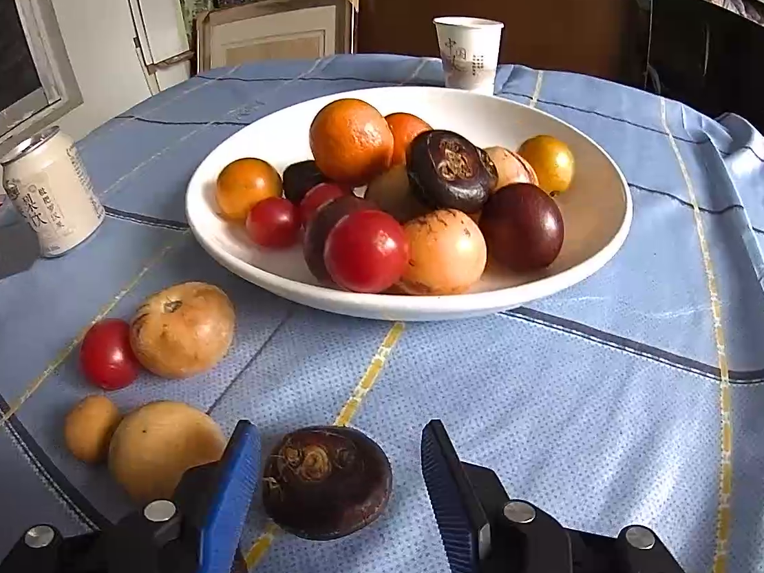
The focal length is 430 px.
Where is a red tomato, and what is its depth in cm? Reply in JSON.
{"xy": [367, 244], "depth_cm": 13.9}
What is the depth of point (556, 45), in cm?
86.7
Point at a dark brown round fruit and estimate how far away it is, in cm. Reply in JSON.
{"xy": [520, 219], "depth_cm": 16.5}
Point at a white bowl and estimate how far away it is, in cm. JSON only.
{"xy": [597, 200], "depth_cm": 20.2}
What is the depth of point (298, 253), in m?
0.209
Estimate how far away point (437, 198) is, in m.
0.168
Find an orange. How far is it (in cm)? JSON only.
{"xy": [348, 131], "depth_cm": 18.8}
